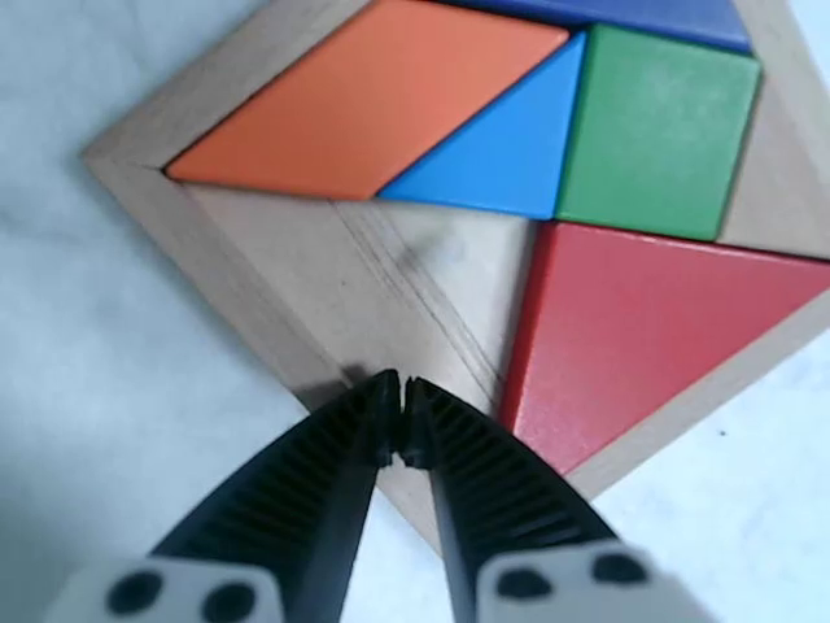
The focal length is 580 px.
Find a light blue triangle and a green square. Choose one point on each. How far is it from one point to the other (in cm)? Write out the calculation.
Light blue triangle: pixel (499, 148), depth: about 11.4 cm
Green square: pixel (662, 130), depth: about 11.9 cm
Offset in the image plane: about 3.4 cm
Depth offset = 11.9 - 11.4 = 0.5 cm
Total distance = sqrt(offset in the image plane^2 + depth offset^2) = sqrt(3.4^2 + 0.5^2) = 3.4 cm
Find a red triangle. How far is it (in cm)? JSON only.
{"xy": [649, 331], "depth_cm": 13.0}
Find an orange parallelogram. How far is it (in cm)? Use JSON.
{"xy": [378, 91], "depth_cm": 10.8}
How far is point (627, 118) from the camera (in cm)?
11.7
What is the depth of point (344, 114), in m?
0.108
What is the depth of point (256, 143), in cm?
10.6
